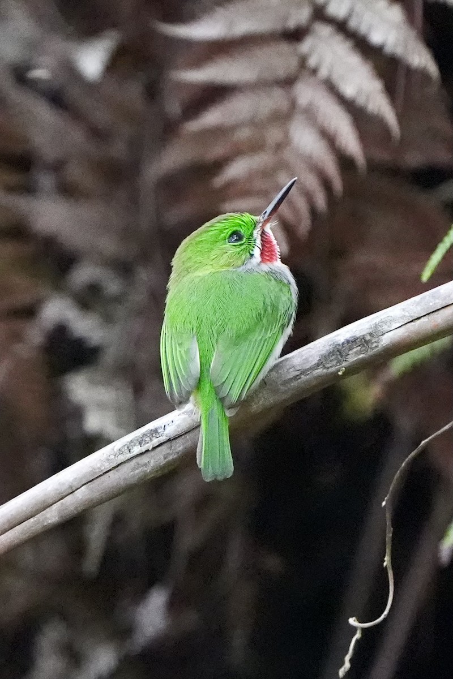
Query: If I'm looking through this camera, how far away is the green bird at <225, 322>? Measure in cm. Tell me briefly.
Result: Around 35.3 centimetres.
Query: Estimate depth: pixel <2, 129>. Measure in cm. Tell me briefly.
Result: Roughly 41.6 centimetres.
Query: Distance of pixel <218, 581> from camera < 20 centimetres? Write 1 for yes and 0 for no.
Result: 0
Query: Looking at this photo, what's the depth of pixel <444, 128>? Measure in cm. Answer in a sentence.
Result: The depth is 39.9 centimetres.
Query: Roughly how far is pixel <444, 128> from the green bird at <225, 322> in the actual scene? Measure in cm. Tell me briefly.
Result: Best guess: 11.5 centimetres.
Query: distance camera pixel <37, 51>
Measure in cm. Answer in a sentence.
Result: I'd estimate 43.0 centimetres.
